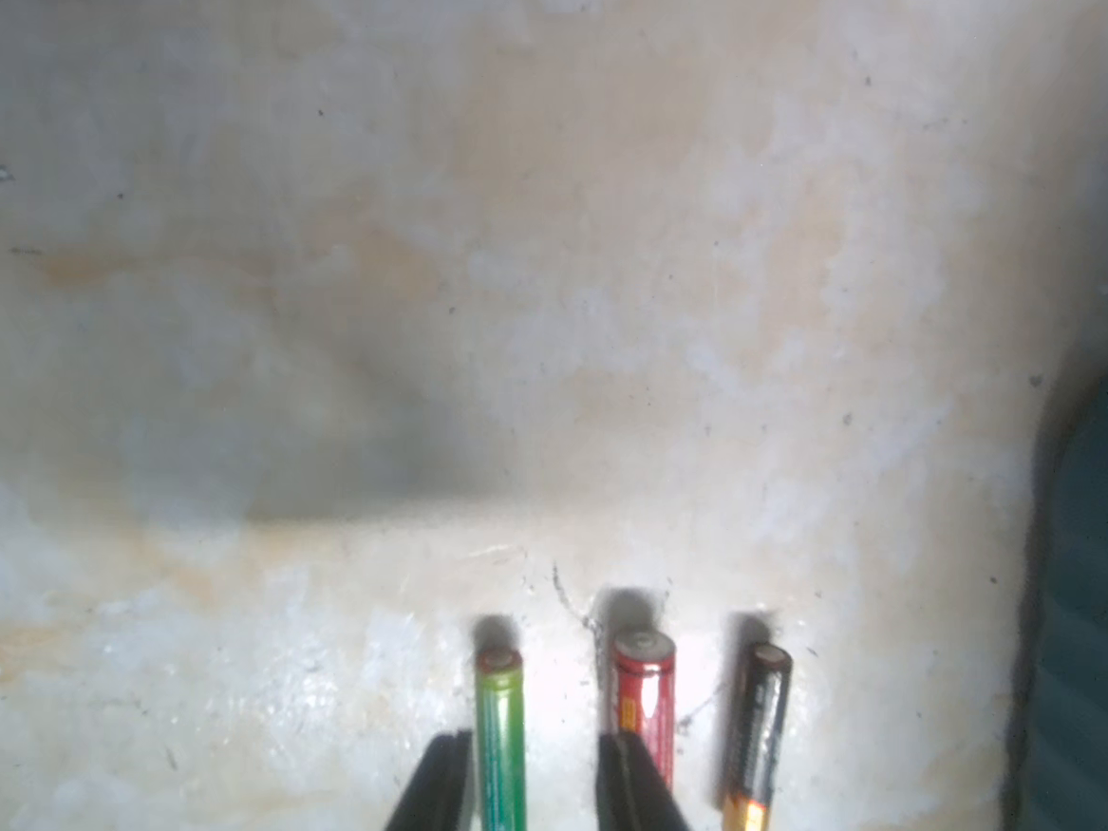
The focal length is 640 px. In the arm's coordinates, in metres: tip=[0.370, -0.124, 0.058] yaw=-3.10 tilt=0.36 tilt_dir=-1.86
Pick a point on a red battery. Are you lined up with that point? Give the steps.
Red battery: pixel (646, 683)
Spot straight below the gripper: (528, 625)
Gap right in the picture ~ 0.023 m
Gap up in the picture ~ -0.007 m
Picture right, in the arm's axes = (cos(yaw), sin(yaw)) = (cos(-3.10), sin(-3.10)) = (-0.999, -0.042)
Picture up, in the arm's axes = (-sin(yaw), cos(yaw)) = (0.042, -0.999)
Move = gap right * picture right + gap up * picture up = 0.023 * (-0.999, -0.042) + (-0.007) * (0.042, -0.999) = (-0.023, 0.006) m
New position = tip + move = (0.370, -0.124) + (-0.023, 0.006) = (0.347, -0.118) m
Length of the move = sqrt((-0.023)**2 + 0.006**2) = 0.024 m
Lined up (within 0.02 m)? 0.024 >= 0.02, so no
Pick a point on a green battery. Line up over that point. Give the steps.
Green battery: pixel (502, 759)
Spot straight below the gripper: (528, 625)
Gap right in the picture ~ -0.006 m
Gap up in the picture ~ -0.024 m
Picture right, in the arm's axes = (cos(yaw), sin(yaw)) = (cos(-3.10), sin(-3.10)) = (-0.999, -0.042)
Picture up, in the arm's axes = (-sin(yaw), cos(yaw)) = (0.042, -0.999)
Move = gap right * picture right + gap up * picture up = -0.006 * (-0.999, -0.042) + (-0.024) * (0.042, -0.999) = (0.005, 0.024) m
New position = tip + move = (0.370, -0.124) + (0.005, 0.024) = (0.375, -0.100) m
Length of the move = sqrt(0.005**2 + 0.024**2) = 0.025 m
Lined up before moving (within 0.02 m)? 0.025 >= 0.02, so no
